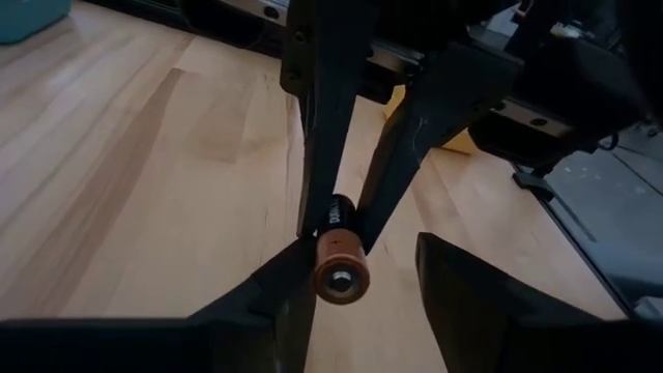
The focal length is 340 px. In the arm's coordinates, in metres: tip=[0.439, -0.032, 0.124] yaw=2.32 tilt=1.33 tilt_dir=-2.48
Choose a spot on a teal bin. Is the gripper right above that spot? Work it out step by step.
Teal bin: at (26, 24)
Spot straight below the gripper: (364, 248)
Gap right in the picture ≈ -0.305 m
Gap up in the picture ≈ 0.283 m
Picture right, in the arm's axes = (cos(yaw), sin(yaw)) = (cos(2.32), sin(2.32)) = (-0.681, 0.732)
Picture up, in the arm's axes = (-sin(yaw), cos(yaw)) = (-0.732, -0.681)
Move = gap right × picture right + gap up × picture up = -0.305 × (-0.681, 0.732) + 0.283 × (-0.732, -0.681) = (0.001, -0.416) m
New position = tip + move = (0.439, -0.032) + (0.001, -0.416) = (0.440, -0.448) m
Distance to move = √(0.001² + (-0.416)²) = 0.416 m
Lined up (within 0.02 m)? 0.416 ≥ 0.02, so no
